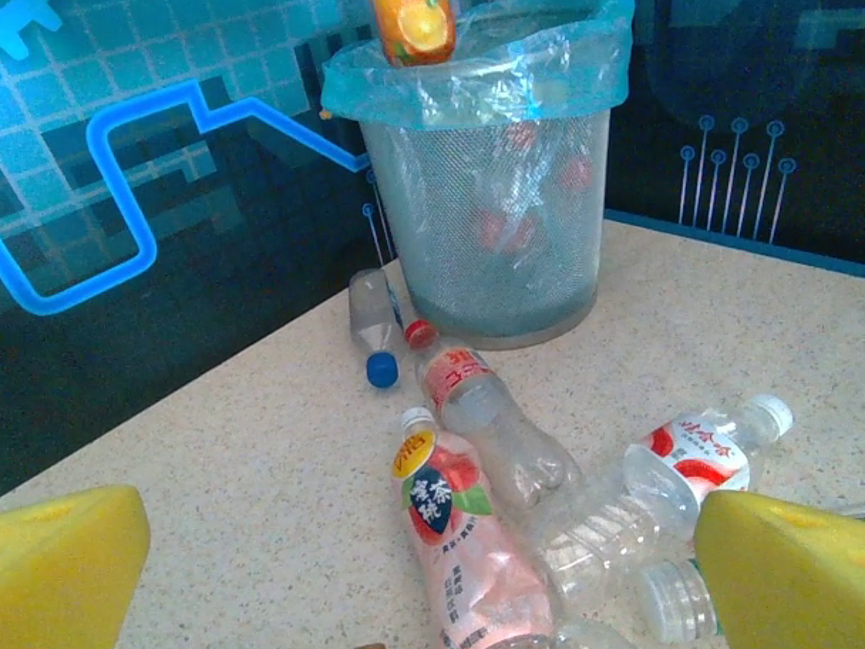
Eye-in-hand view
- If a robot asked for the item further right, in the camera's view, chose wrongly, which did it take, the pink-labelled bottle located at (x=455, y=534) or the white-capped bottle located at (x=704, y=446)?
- The pink-labelled bottle.
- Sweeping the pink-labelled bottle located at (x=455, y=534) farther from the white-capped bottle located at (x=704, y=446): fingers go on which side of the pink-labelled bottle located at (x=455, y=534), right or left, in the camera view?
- Right.
